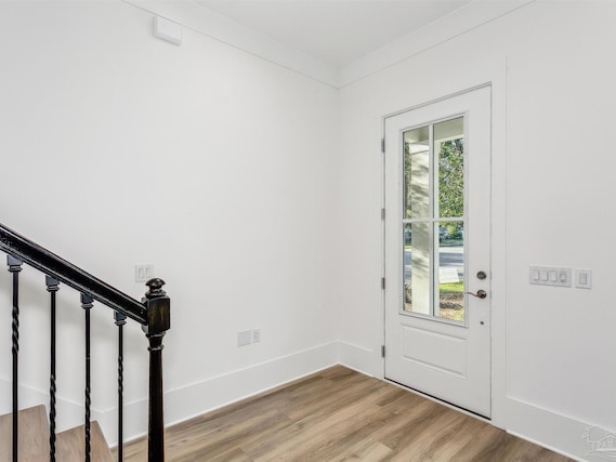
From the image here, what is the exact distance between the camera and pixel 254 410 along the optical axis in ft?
8.37

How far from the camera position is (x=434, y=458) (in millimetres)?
2054

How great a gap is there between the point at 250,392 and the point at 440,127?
2510 mm

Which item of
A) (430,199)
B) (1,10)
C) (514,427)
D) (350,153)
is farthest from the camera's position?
(350,153)

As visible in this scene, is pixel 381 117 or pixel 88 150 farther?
pixel 381 117

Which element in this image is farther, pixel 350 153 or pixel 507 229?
pixel 350 153

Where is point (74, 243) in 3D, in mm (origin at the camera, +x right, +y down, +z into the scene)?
(-1344, 74, 2014)

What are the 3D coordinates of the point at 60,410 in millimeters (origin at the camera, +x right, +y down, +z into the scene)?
(-1384, 1002, 1953)

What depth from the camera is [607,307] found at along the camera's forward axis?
2005 millimetres

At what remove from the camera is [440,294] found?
9.04ft

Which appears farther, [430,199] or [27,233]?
[430,199]

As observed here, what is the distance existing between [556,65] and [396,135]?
1131mm

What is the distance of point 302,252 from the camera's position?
3201mm

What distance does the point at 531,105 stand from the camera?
227cm

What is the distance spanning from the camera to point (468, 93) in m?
2.57

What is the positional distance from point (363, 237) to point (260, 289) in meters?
1.04

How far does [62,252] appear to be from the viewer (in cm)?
197

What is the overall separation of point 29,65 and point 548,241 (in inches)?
123

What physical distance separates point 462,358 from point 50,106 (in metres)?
3.08

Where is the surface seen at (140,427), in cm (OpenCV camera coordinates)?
(-106, 125, 223)

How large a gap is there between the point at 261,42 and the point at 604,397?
325 cm

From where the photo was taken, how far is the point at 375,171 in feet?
10.4

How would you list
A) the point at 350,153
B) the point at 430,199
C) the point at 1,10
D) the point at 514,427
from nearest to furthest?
the point at 1,10 → the point at 514,427 → the point at 430,199 → the point at 350,153
